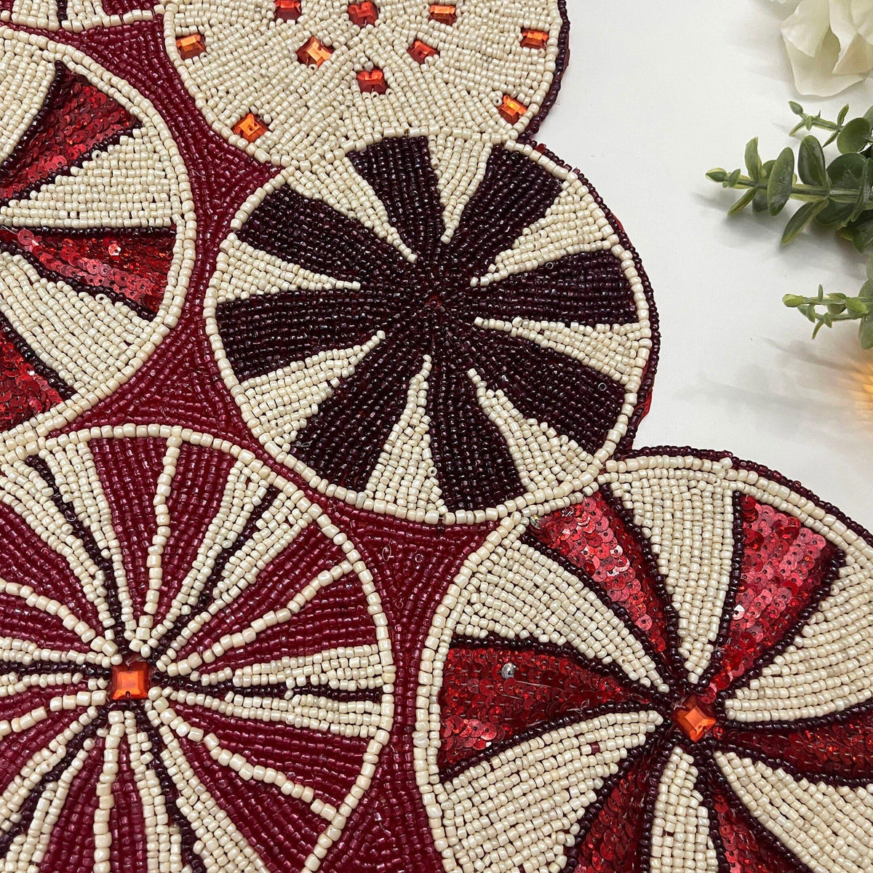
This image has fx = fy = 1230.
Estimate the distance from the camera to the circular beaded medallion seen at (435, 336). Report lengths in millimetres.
278mm
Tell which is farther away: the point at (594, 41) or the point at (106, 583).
The point at (594, 41)
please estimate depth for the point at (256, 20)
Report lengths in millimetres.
295mm
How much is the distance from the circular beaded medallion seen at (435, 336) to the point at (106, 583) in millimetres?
89mm
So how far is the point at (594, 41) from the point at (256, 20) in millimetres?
85mm
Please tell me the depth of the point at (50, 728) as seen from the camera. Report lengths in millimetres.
251mm
